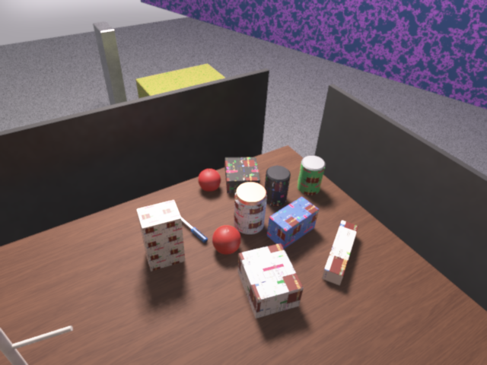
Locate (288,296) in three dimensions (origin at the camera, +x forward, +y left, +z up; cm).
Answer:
(87.3, -10.4, -26.2)

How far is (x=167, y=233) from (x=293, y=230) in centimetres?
33.8

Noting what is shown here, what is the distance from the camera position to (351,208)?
118.6cm

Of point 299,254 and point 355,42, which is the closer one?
point 299,254

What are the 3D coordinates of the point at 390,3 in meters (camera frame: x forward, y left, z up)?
(3.664, -1.421, 1.730)

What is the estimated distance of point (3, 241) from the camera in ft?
3.976

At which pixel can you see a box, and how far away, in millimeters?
(340, 253), 998 millimeters

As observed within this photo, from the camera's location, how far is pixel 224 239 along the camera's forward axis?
986 millimetres

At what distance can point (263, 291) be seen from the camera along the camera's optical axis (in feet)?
2.815

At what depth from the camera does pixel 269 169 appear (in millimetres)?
1143

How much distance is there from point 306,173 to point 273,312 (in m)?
0.448

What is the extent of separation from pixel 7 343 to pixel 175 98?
87.2cm

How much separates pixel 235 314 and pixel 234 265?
0.143 meters

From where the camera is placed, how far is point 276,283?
876 mm

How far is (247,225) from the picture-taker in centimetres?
105.8

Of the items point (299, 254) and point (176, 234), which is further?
point (299, 254)

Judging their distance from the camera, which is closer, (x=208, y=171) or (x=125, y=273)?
(x=125, y=273)

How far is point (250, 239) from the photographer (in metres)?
1.075
